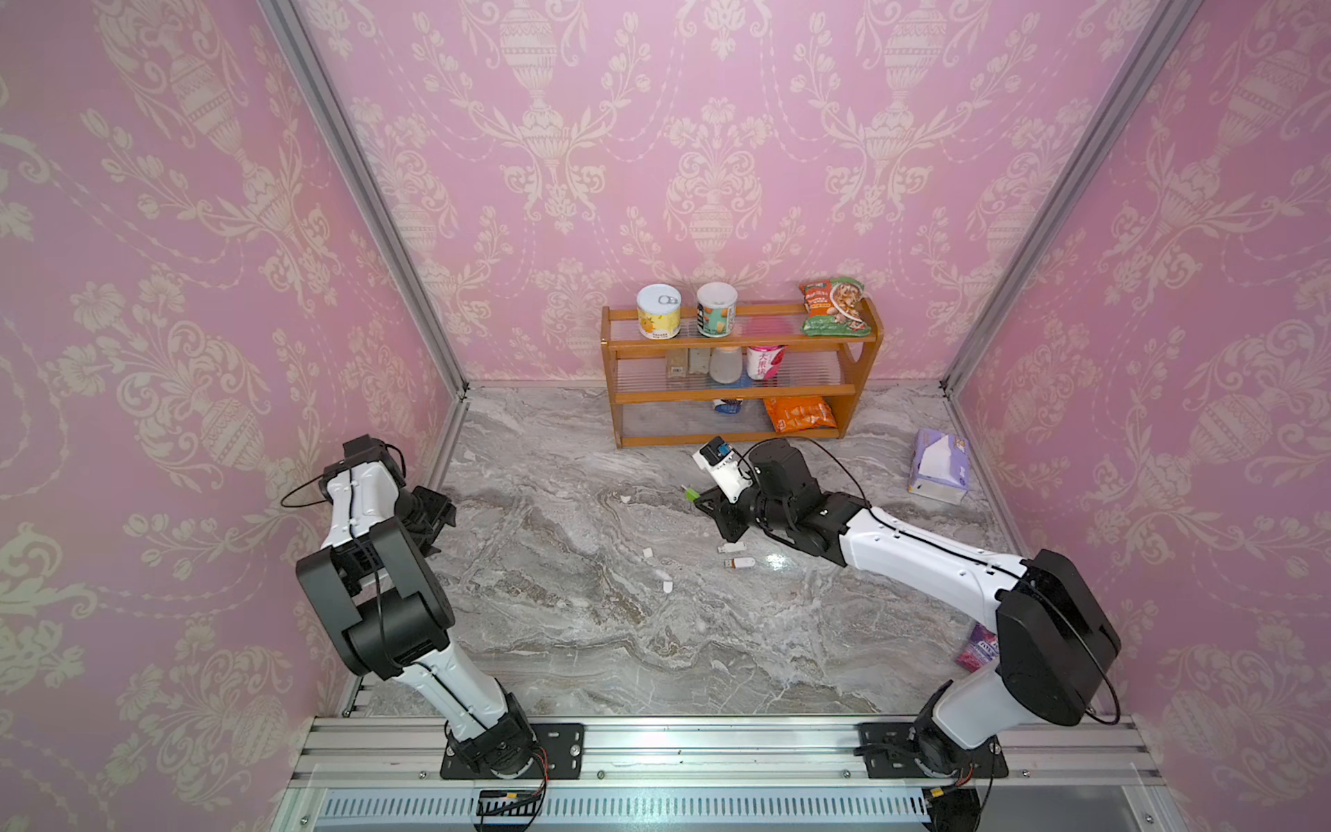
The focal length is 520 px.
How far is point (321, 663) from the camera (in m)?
0.807
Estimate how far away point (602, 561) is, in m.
0.946
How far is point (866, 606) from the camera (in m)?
0.894
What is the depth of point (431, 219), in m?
0.945
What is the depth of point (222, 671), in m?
0.631
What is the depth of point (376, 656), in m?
0.480
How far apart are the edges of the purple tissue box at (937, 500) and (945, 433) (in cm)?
13.6
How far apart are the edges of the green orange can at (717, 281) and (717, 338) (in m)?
0.096
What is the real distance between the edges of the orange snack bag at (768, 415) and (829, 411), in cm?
13.1
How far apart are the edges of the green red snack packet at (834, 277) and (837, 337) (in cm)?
12.0
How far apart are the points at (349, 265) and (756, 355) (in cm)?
72.5
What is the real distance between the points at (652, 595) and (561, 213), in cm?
70.7
